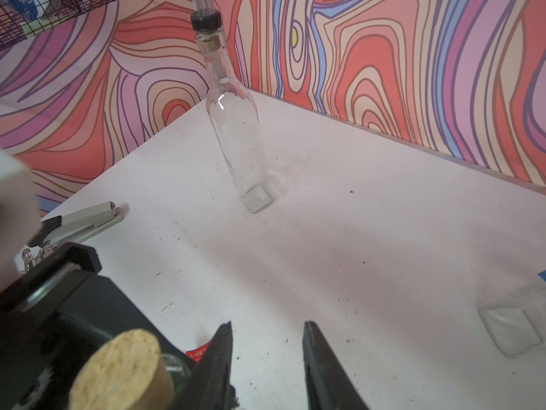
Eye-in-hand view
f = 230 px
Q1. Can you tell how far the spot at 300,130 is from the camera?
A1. 53.6 centimeters

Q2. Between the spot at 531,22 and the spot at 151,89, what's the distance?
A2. 72.0 centimeters

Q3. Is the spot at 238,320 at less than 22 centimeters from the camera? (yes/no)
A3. No

